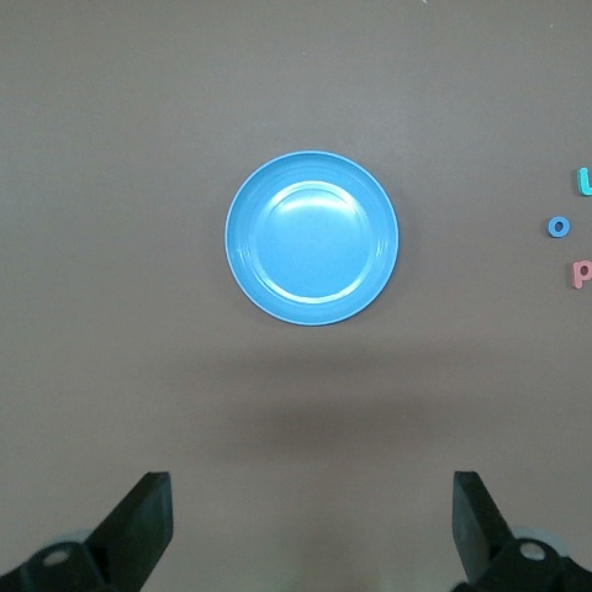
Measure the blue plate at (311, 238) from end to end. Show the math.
Physical span ≈ 19.8 cm
Edges: (312, 152), (312, 326)
Span in the image = 326 - 152 = 174 px
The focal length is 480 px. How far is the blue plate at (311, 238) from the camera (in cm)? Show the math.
Distance from the camera = focal length * physical span / span in the image = 480 * 19.8 / 174 = 54.6 cm
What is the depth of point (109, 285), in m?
0.572
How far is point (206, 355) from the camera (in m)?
0.584
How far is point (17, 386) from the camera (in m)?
0.588
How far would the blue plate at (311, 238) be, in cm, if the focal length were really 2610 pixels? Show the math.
Distance from the camera = focal length * physical span / span in the image = 2610 * 19.8 / 174 = 297.0 cm
